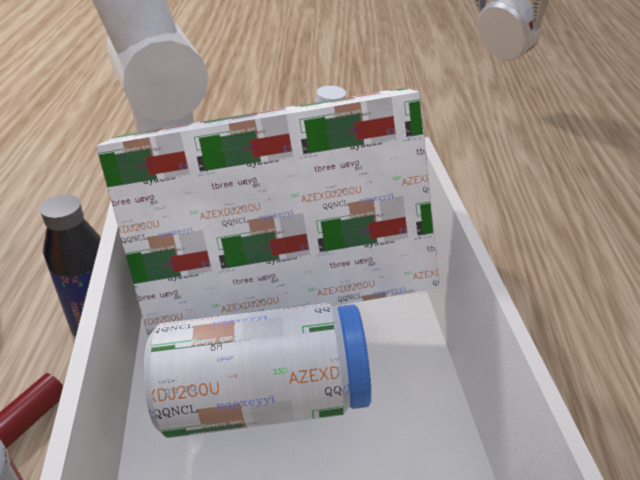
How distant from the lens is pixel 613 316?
57.7 cm

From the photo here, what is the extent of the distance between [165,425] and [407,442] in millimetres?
191

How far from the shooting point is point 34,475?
429 mm

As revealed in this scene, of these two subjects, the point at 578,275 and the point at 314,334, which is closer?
the point at 314,334

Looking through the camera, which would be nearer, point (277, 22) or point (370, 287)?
point (370, 287)

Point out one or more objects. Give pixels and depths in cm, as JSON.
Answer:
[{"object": "jar", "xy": [256, 369], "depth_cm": 37.7}, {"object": "box", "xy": [276, 208], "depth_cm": 44.7}]

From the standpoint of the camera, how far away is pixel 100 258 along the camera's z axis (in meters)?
0.435

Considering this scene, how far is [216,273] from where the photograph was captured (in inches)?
18.07

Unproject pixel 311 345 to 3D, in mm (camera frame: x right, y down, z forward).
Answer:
(-6, 69, 382)

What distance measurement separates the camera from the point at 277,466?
439 mm

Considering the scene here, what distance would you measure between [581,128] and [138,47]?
0.643 metres

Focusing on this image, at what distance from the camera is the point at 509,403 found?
16.05 inches

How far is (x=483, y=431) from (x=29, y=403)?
353 millimetres

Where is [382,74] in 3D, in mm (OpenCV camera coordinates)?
(106, -280, 986)

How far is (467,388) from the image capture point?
488 millimetres

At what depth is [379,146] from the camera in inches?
17.22

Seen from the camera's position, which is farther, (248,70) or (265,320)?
(248,70)

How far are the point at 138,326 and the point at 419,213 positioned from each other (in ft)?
0.896
